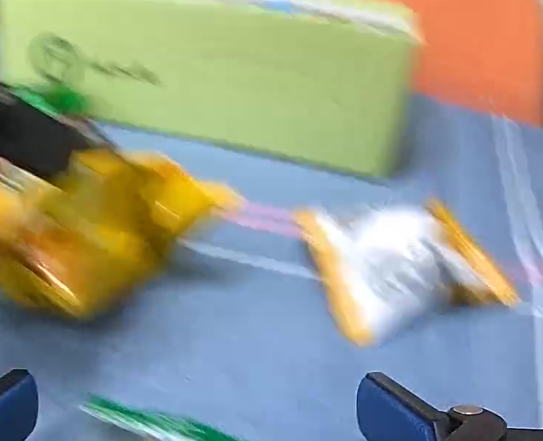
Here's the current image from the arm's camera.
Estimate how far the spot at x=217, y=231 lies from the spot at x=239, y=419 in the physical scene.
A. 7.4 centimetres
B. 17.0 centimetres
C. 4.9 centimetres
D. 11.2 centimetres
D. 11.2 centimetres

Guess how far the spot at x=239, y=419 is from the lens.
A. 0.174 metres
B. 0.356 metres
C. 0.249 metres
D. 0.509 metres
A. 0.174 metres

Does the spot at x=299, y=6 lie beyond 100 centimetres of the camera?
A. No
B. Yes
A. No

